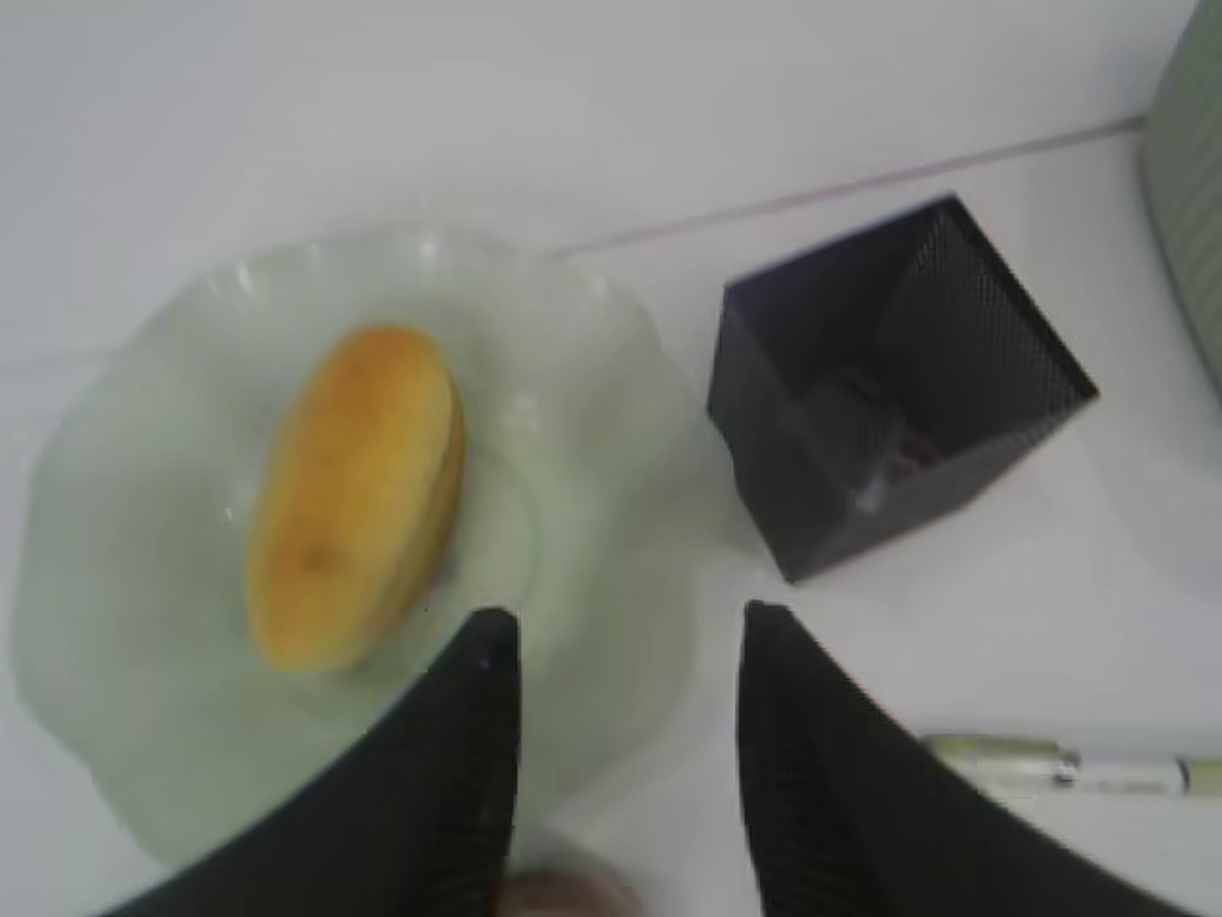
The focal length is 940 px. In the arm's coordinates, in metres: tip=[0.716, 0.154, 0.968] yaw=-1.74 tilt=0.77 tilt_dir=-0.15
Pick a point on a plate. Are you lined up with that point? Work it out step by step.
Plate: at (596, 495)
Spot straight below the gripper: (628, 763)
Error right in the image ≈ -0.011 m
Error up in the image ≈ 0.090 m
Image right, in the arm's axes = (cos(yaw), sin(yaw)) = (cos(-1.74), sin(-1.74)) = (-0.168, -0.986)
Image up, in the arm's axes = (-sin(yaw), cos(yaw)) = (0.986, -0.168)
Move = error right × image right + error up × image up = -0.011 × (-0.168, -0.986) + 0.090 × (0.986, -0.168) = (0.091, -0.004) m
New position = tip + move = (0.716, 0.154) + (0.091, -0.004) = (0.807, 0.150) m
Distance to move = √(0.091² + (-0.004)²) = 0.091 m
Lined up (within 0.02 m)? 0.091 ≥ 0.02, so no
